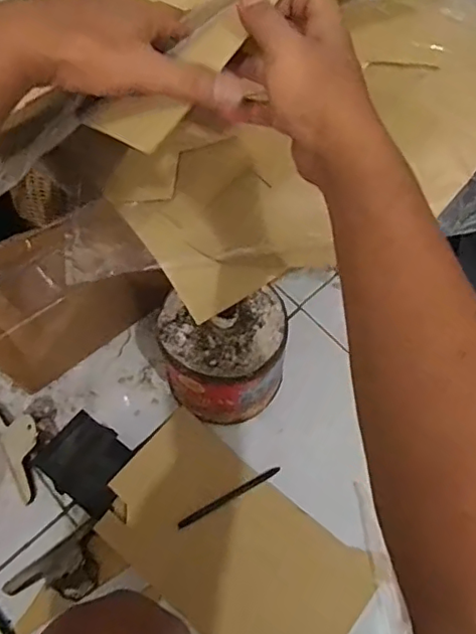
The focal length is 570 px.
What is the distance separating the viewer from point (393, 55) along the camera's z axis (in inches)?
23.53

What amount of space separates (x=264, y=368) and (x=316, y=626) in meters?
0.286

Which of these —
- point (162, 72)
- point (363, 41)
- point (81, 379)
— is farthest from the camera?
point (81, 379)

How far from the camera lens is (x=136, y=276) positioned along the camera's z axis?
2.383ft

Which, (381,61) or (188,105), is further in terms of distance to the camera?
(381,61)

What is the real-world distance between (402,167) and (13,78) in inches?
8.28

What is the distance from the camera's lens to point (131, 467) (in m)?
0.718

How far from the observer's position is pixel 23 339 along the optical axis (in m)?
0.676

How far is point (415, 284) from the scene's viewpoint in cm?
25.3

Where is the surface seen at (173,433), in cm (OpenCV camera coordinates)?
(-8.0, 14.3, 72.4)

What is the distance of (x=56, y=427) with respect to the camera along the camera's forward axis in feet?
2.504

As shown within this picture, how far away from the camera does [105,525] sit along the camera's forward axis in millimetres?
699

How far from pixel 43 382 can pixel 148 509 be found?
215 millimetres

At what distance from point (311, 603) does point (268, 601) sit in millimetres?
48

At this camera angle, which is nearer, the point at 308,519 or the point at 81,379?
the point at 308,519

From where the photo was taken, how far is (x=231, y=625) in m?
0.659

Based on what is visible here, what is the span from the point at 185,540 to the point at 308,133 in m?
0.534

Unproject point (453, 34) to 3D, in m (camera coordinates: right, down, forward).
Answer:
(0.249, -0.326, 0.623)

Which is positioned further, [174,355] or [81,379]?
[81,379]

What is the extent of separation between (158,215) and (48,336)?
0.255m

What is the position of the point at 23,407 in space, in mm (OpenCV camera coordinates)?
(-285, 118, 780)

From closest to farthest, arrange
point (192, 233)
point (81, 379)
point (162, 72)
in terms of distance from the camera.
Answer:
1. point (162, 72)
2. point (192, 233)
3. point (81, 379)

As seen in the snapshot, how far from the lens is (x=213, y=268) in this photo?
531 mm
